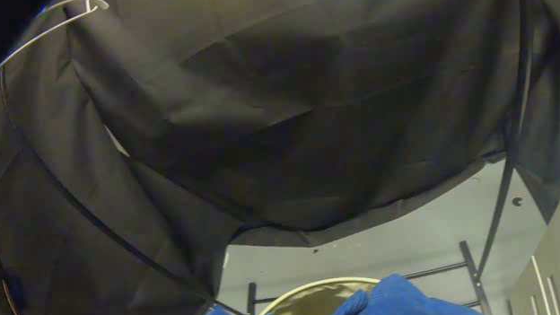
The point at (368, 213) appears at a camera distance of 1.158m.
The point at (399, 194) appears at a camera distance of 1.072m.
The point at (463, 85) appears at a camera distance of 0.774m.
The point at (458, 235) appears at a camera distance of 0.904m.
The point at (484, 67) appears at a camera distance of 0.723m.
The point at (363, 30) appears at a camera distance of 0.706m.
